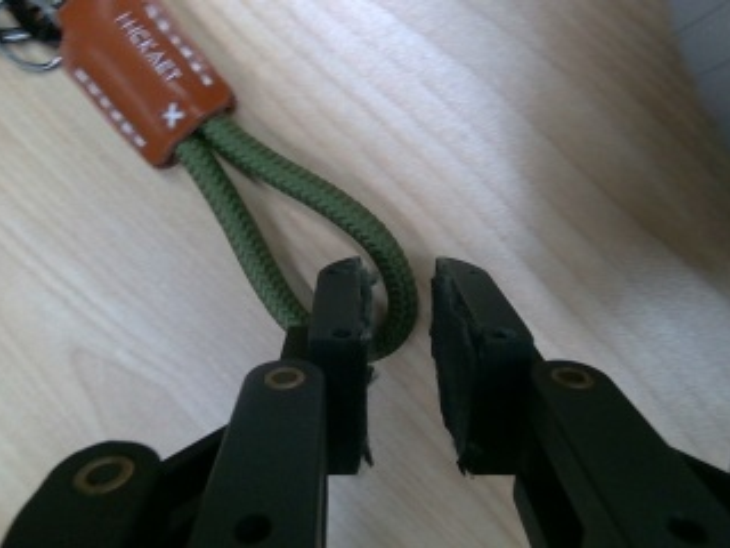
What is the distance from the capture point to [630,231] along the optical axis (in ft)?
0.370

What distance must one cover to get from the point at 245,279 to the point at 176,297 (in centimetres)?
1.8

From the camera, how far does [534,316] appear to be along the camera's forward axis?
116 millimetres

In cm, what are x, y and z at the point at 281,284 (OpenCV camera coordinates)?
(-1.9, 0.2, 11.4)

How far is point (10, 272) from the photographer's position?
0.122m

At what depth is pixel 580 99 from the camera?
0.110 metres

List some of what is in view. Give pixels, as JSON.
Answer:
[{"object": "metal ring", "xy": [17, 26]}]

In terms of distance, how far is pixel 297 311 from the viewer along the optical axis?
0.112 meters

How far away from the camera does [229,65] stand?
113 mm

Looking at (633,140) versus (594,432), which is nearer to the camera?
(594,432)

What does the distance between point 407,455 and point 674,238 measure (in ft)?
0.263

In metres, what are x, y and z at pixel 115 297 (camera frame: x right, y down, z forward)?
(-0.062, 0.006, 0.121)

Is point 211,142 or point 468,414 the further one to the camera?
point 211,142

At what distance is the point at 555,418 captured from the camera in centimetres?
6.4

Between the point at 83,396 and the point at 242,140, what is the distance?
0.077 m

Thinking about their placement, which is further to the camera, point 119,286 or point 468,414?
point 119,286

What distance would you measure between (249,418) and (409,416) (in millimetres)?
65

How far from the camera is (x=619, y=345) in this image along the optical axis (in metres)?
0.116
